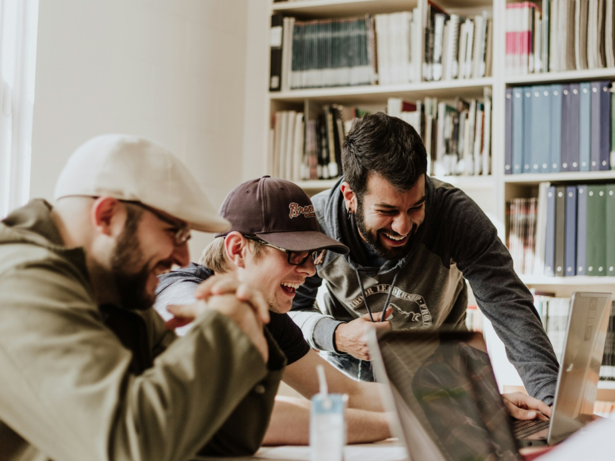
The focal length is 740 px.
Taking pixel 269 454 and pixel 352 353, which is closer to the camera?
pixel 269 454

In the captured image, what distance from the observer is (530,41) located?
2880mm

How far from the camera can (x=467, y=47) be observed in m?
3.01

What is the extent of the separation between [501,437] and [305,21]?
2637mm

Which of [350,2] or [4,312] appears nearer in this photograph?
[4,312]

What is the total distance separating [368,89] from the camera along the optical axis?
122 inches

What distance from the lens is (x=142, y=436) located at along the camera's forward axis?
2.70 feet

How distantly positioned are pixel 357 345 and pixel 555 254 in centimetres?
120

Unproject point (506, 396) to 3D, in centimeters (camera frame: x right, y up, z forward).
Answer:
(44, -37, 164)

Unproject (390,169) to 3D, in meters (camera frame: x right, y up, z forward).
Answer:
(0.22, 0.16, 1.92)

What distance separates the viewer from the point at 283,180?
70.7 inches

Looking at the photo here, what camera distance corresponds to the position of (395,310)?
225 centimetres

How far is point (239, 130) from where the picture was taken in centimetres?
328

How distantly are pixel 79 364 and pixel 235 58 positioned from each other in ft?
8.49

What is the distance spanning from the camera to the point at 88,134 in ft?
8.20

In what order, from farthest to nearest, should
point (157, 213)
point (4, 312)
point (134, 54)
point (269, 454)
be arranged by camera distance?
point (134, 54), point (269, 454), point (157, 213), point (4, 312)

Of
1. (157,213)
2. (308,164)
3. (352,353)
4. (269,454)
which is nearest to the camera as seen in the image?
(157,213)

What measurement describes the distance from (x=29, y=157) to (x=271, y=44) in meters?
1.34

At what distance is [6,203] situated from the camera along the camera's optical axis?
7.57ft

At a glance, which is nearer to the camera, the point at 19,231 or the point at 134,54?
the point at 19,231

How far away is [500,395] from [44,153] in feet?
5.49

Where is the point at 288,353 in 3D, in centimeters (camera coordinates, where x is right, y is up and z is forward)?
(-5, -29, 172)

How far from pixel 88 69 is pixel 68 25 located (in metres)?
0.16
